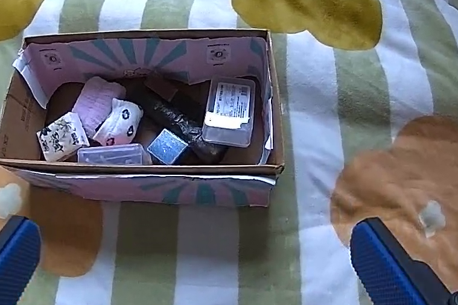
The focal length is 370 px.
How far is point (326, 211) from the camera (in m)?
0.42
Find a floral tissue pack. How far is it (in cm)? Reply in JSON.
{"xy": [63, 137], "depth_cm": 43.9}
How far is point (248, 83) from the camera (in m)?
0.46
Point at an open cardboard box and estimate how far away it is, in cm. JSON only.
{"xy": [132, 172], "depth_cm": 35.8}
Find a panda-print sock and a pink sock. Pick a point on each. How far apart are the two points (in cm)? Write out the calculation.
Panda-print sock: at (123, 123), depth ≈ 44.0 cm
Pink sock: at (96, 99), depth ≈ 46.5 cm
Offset across the image ≈ 5.1 cm
Depth offset = 46.5 - 44.0 = 2.5 cm
Straight-line distance = √(offset across the image² + depth offset²) = √(5.1² + 2.5²) = 5.7 cm
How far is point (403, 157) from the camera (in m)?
0.43
